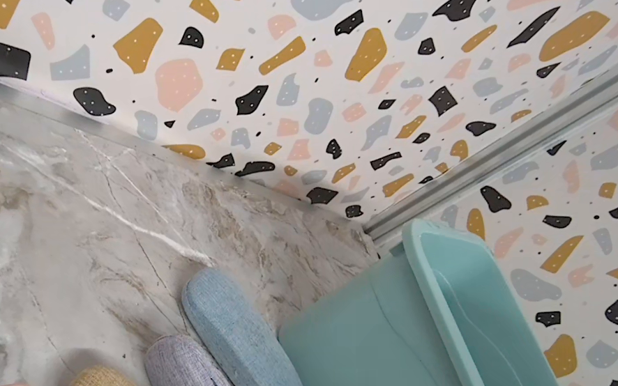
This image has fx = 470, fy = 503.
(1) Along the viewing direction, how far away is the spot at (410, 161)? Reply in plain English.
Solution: I'd estimate 77.3 cm.
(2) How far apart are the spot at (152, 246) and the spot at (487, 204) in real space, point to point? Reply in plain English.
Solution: I'd say 56.3 cm.
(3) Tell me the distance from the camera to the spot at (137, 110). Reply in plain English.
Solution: 49.5 cm, roughly.
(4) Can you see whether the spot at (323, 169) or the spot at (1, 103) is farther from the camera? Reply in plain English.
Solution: The spot at (323, 169) is more distant.
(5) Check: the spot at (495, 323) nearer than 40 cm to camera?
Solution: No.
